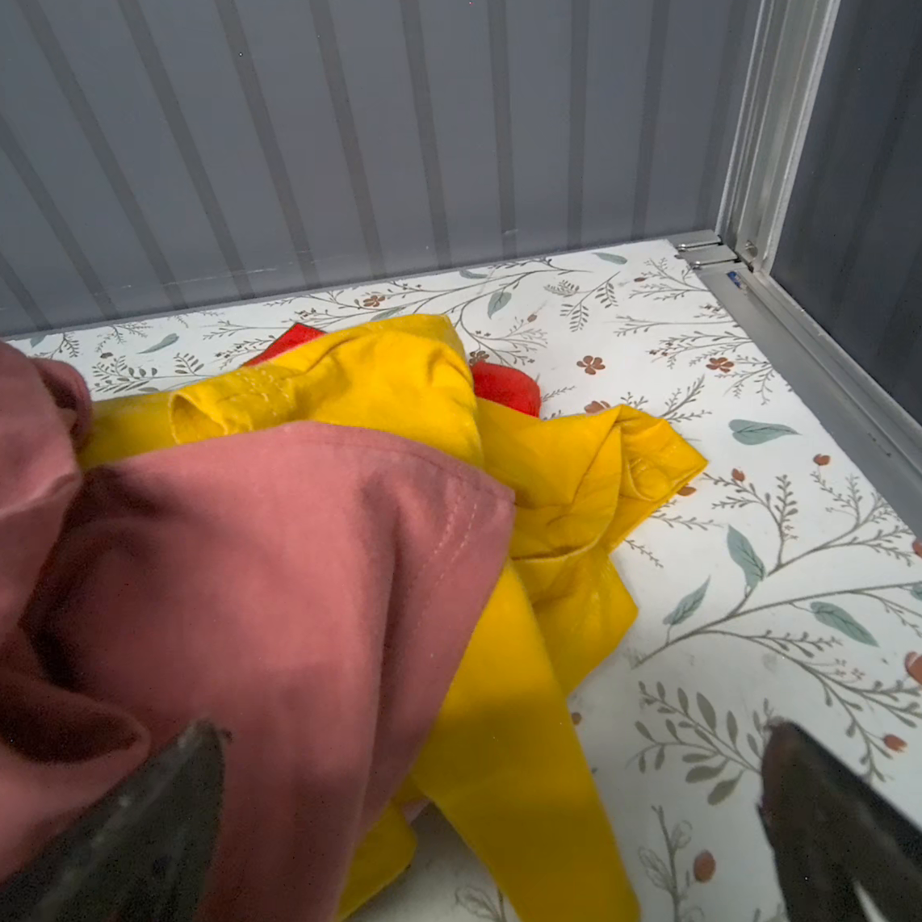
Q: If the robot picked up the mustard-yellow garment at (594,471), would it need to carry it left or right to reach the cloth at (2,616)?
A: left
B: right
A: A
Q: Benchmarked against the mustard-yellow garment at (594,471), is the cloth at (2,616) farther or closer from the viewer's standpoint?
A: farther
B: closer
A: B
Q: If the robot picked up the cloth at (2,616) and carried it over to the mustard-yellow garment at (594,471), would it move up or down in the image?
A: up
B: down
A: A
